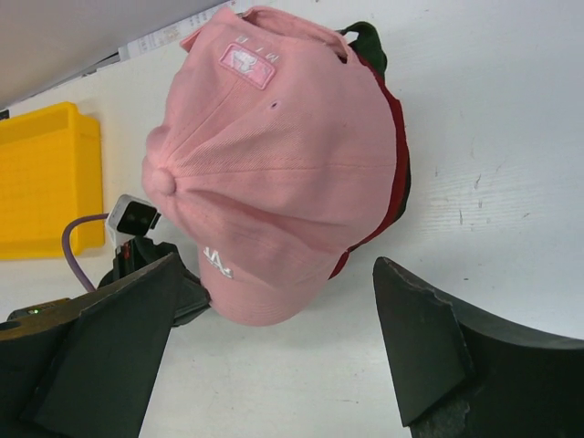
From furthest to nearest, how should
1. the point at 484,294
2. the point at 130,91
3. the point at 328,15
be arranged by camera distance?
the point at 130,91
the point at 328,15
the point at 484,294

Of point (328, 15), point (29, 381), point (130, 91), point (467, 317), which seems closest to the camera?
point (29, 381)

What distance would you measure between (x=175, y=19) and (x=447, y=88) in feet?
1.43

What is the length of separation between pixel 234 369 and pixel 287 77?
436mm

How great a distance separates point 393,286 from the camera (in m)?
0.12

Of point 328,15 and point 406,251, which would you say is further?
point 328,15

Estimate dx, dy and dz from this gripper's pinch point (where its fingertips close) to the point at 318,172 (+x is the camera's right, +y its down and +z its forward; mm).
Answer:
(21, -46, 55)

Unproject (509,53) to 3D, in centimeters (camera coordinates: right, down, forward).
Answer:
(23.7, -18.6, 38.5)

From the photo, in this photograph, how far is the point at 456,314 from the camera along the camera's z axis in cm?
8.6

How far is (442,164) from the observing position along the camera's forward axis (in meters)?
0.41

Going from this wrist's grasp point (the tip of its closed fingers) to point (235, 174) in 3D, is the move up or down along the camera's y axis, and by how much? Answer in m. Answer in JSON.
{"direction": "up", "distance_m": 0.044}

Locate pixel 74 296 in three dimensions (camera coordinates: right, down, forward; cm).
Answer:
(-39.6, 13.0, 64.3)

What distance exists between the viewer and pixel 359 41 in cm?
25.4

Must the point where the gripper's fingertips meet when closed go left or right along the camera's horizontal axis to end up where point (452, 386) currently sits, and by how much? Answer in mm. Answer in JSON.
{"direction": "right", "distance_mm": 42}

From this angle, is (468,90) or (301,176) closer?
(301,176)

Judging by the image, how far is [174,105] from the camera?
8.29 inches

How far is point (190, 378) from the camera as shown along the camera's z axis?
0.54 meters

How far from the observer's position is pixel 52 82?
696 millimetres

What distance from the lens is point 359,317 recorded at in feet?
1.46

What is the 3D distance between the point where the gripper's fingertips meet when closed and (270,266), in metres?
0.09

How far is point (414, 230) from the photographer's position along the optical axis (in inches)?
16.55

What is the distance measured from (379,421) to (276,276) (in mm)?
304

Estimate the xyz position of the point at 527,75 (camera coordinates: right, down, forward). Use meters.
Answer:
(0.252, -0.160, 0.378)

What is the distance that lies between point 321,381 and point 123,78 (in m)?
0.57

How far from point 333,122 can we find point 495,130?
0.908ft

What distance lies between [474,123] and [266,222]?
0.31 metres
